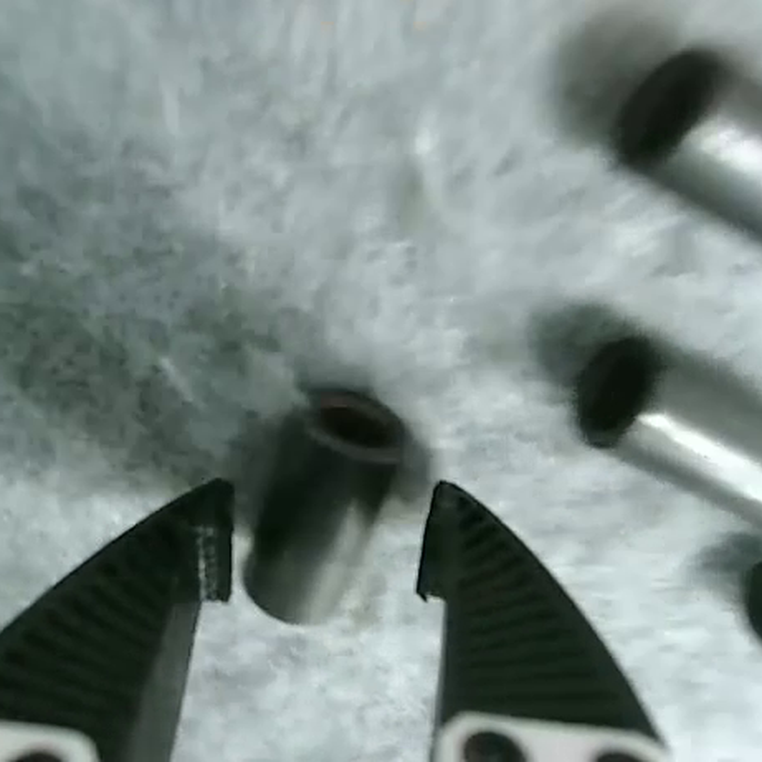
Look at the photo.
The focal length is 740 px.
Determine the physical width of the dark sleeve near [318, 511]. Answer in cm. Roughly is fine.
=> 2 cm
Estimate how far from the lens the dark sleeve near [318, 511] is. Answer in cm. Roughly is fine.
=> 11 cm
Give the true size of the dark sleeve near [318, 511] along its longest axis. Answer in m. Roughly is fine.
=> 0.04 m
